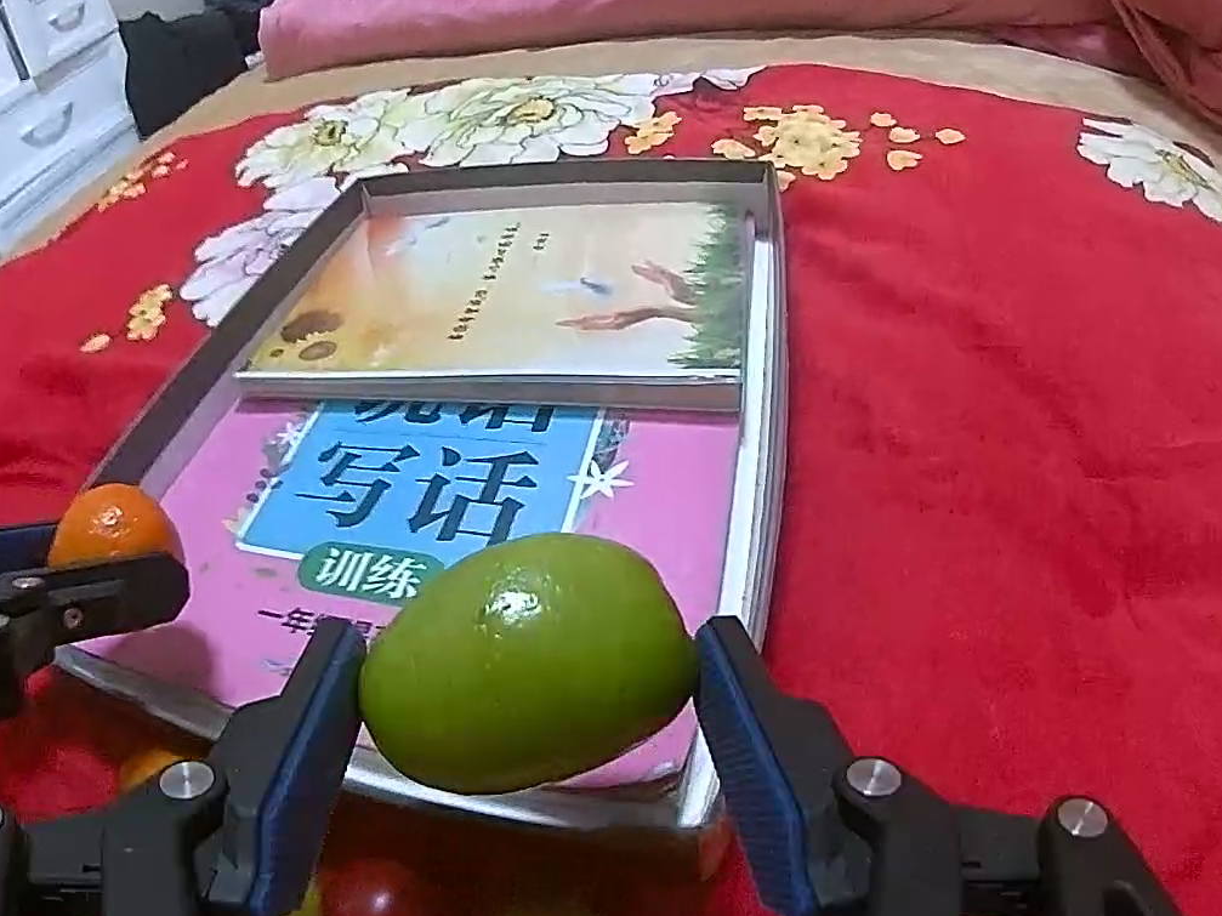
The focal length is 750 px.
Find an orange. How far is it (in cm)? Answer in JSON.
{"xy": [113, 519], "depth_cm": 17.7}
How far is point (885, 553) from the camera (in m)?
0.192
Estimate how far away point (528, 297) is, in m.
0.306
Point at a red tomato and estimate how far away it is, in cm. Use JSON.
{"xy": [382, 914], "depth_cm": 13.7}
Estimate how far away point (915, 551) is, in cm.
19.0
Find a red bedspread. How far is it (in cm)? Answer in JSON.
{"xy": [1124, 524], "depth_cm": 17.5}
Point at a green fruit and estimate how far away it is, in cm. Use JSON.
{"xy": [551, 650], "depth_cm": 9.8}
